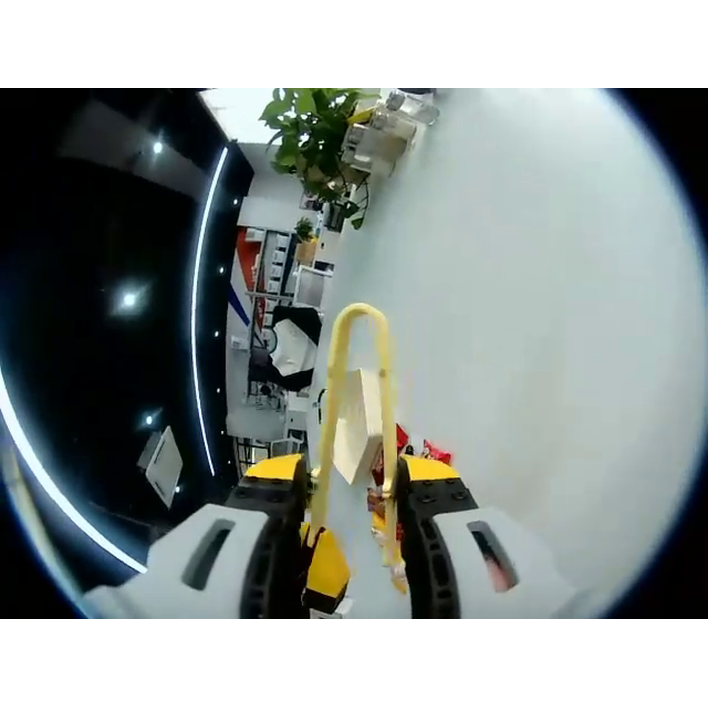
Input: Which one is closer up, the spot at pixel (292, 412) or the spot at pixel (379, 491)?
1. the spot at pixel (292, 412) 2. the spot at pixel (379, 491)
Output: 2
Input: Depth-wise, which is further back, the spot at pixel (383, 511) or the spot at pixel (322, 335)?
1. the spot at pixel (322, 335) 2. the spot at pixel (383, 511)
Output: 1
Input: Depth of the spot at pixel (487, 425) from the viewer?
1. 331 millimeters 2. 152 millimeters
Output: 2
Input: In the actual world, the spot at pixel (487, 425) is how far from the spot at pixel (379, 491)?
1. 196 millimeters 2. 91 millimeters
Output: 1
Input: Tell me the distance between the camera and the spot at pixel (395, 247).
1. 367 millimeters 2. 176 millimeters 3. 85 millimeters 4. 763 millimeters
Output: 1
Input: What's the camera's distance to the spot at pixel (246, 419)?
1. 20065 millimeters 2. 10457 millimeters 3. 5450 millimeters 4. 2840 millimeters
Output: 3
